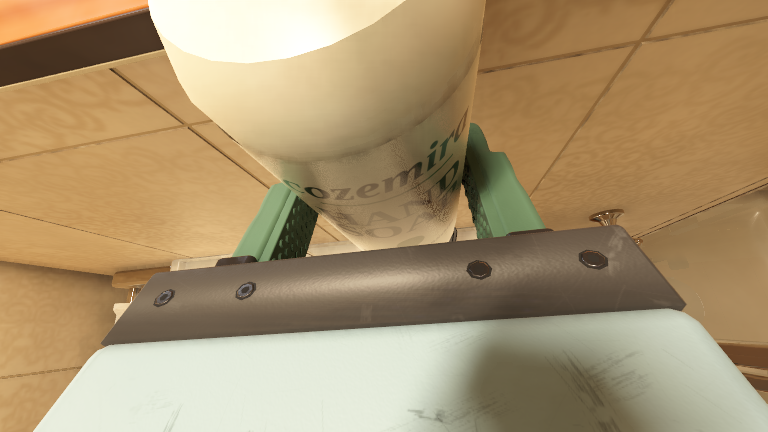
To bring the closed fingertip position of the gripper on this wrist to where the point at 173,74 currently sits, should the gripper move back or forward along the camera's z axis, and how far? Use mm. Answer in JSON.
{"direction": "forward", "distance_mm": 27}

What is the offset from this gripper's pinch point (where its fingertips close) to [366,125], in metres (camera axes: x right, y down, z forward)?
(-0.005, 0.015, -0.099)

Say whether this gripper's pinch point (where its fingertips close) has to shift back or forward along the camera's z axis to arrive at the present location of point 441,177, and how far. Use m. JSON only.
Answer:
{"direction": "back", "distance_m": 0.064}

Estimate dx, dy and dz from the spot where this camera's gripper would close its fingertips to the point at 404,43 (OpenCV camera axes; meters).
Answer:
(0.001, 0.005, -0.105)

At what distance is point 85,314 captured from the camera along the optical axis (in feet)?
2.096

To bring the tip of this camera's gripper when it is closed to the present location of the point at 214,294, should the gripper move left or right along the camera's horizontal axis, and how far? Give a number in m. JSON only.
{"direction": "left", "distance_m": 0.040}

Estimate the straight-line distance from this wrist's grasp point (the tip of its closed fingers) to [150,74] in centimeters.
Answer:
15.0

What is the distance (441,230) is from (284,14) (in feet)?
0.357

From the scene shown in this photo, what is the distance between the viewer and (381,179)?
0.069 metres

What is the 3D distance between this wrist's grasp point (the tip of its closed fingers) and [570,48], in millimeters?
131

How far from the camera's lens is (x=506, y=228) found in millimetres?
83

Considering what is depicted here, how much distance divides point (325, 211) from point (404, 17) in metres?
0.060

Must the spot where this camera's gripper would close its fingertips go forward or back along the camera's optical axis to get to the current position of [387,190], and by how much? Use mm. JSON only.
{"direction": "back", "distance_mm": 75}

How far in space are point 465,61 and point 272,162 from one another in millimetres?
43

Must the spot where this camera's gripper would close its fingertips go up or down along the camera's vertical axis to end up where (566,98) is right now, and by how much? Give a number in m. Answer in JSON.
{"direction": "up", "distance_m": 0.055}

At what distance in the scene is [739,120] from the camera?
0.261 metres

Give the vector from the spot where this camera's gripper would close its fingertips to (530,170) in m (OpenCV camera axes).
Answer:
(0.157, -0.019, 0.176)

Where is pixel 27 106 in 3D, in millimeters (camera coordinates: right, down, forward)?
(-229, -70, 193)

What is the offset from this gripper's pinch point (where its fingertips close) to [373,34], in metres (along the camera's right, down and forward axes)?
(-0.003, 0.005, -0.108)

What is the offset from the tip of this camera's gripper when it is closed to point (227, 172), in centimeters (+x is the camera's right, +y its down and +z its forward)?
(-15.2, -1.1, 13.9)
